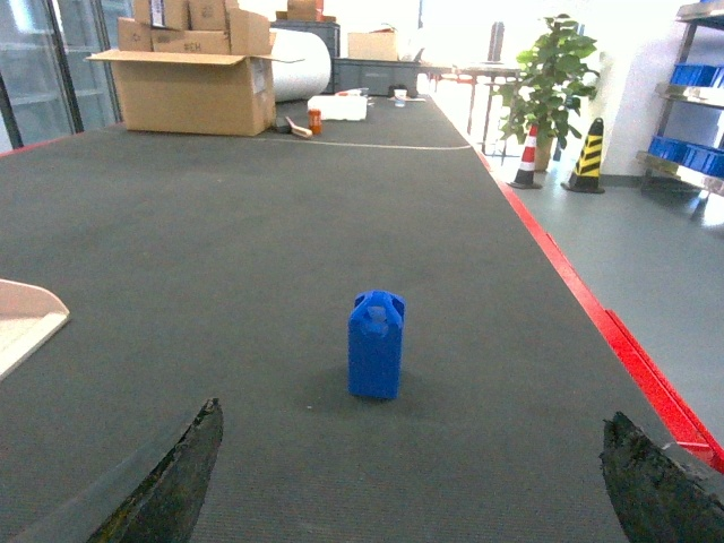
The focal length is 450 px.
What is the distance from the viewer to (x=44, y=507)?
11.97 inches

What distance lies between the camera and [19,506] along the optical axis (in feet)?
1.00

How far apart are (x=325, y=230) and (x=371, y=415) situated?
0.45m

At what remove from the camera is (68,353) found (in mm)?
458

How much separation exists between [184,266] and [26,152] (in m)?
0.98

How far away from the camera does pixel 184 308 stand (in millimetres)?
541

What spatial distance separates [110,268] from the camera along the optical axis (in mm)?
635

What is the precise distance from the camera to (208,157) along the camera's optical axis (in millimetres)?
1234

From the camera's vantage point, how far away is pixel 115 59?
4.377 ft

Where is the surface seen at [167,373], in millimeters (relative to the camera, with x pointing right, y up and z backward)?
(-197, -90, -430)

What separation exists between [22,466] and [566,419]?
1.415ft

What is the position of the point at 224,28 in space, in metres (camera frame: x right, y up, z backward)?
(-0.460, 0.777, -1.385)

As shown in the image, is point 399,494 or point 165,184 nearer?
point 399,494

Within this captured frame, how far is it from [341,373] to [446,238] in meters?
0.40

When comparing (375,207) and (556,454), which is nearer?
(556,454)

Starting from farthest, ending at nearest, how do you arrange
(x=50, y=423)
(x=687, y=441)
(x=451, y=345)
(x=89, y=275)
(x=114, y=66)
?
(x=114, y=66)
(x=89, y=275)
(x=451, y=345)
(x=50, y=423)
(x=687, y=441)

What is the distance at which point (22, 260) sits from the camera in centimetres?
65.3

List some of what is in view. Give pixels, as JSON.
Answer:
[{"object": "potted plant", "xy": [543, 75]}, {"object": "open cardboard box", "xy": [186, 85]}]
